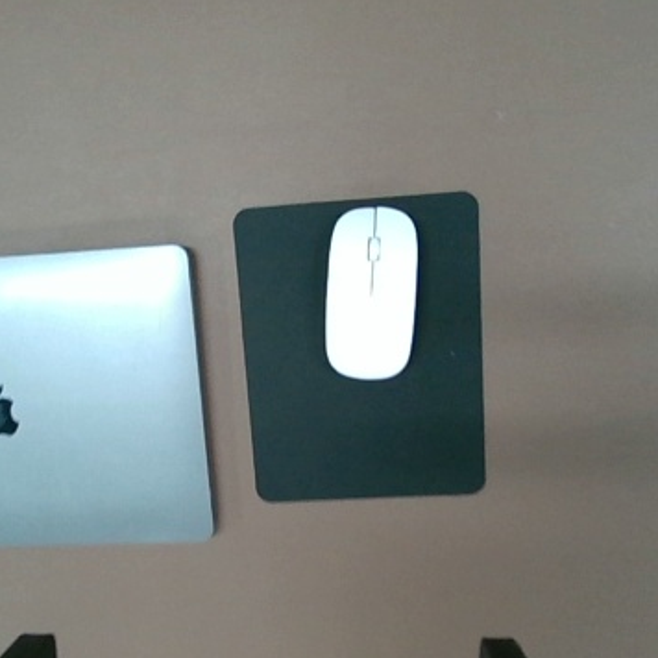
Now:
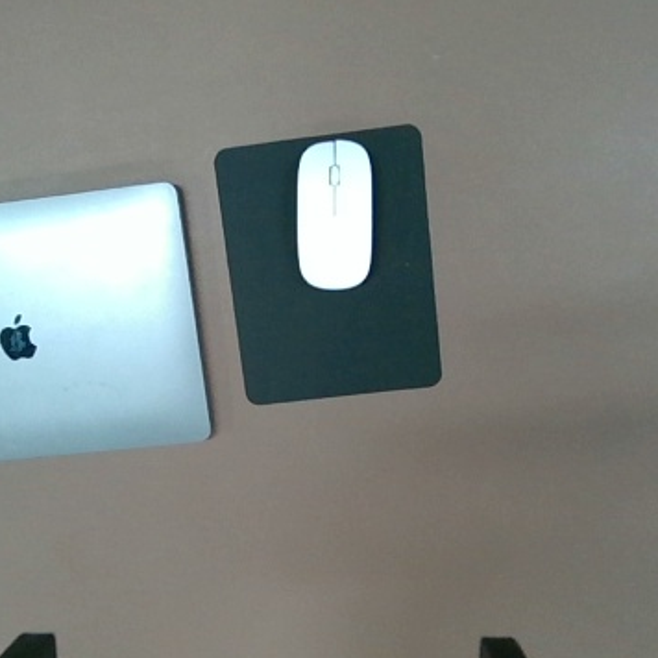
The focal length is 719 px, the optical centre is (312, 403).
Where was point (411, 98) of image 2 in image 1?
[469, 162]
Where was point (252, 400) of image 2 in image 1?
[263, 496]
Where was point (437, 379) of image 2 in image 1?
[479, 487]
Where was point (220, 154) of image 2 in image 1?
[241, 215]
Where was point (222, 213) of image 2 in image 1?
[240, 283]
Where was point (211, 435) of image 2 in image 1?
[214, 533]
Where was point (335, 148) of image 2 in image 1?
[376, 217]
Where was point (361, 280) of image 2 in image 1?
[398, 370]
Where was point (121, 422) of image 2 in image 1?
[111, 513]
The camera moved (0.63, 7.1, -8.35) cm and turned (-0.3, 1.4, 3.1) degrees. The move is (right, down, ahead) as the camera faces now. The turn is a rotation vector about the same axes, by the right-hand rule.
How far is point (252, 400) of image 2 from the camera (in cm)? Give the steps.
In image 1: (263, 496)
Lens distortion: small
Corrected for the turn = (263, 496) rotated by (0.3, -1.4, -3.1) degrees = (250, 495)
Parallax in y = 495 - 400 = 95 px
Pixels from centre = 495 - 403 = 92 px
Depth = (focal length · move down - pixels from centre · move ahead) / parallax = (719 · 7.1 - 92 · (-8.35)) / 95 = (5104.9 - (-768.2)) / 95 = 5873.1 / 95 = 61.8 cm
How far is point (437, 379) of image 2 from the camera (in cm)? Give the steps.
In image 1: (479, 487)
Lens distortion: small
Corrected for the turn = (479, 487) rotated by (0.3, -1.4, -3.1) degrees = (465, 474)
Parallax in y = 474 - 379 = 95 px
Pixels from centre = 474 - 403 = 71 px
Depth = (focal length · move down - pixels from centre · move ahead) / parallax = (719 · 7.1 - 71 · (-8.35)) / 95 = (5104.9 - (-592.85)) / 95 = 5697.75 / 95 = 60.0 cm
